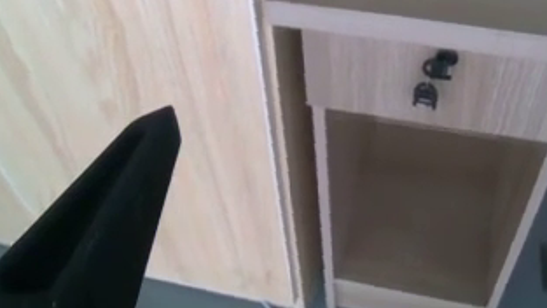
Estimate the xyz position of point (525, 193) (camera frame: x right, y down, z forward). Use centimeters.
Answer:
(33.9, 5.4, 74.6)

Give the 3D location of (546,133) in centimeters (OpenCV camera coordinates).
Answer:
(29.6, -2.1, 59.7)

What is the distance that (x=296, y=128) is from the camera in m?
0.739

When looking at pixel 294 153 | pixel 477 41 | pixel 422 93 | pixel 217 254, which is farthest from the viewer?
pixel 217 254

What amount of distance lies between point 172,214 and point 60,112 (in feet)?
0.713

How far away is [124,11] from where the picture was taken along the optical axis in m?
0.614

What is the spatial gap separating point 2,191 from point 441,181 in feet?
2.508

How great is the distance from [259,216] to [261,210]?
12 mm

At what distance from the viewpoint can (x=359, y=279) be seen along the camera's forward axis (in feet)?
3.263

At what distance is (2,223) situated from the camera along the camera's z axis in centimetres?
107.4

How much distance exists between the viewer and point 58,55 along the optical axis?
694 mm

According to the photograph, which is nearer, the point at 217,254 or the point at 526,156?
the point at 526,156

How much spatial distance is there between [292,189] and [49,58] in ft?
1.116

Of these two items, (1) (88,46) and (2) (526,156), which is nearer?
(1) (88,46)

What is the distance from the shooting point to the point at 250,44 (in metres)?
0.601

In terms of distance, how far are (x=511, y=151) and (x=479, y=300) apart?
0.865ft

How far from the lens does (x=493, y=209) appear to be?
1.000 m

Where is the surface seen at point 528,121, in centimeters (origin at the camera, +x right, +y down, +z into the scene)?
(27.3, -3.4, 59.1)

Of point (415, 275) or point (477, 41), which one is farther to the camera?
point (415, 275)

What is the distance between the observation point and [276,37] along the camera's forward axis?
1.988 feet

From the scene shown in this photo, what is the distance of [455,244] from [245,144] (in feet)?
1.630

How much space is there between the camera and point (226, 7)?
1.886 feet

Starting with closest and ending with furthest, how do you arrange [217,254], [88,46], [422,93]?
[422,93] < [88,46] < [217,254]
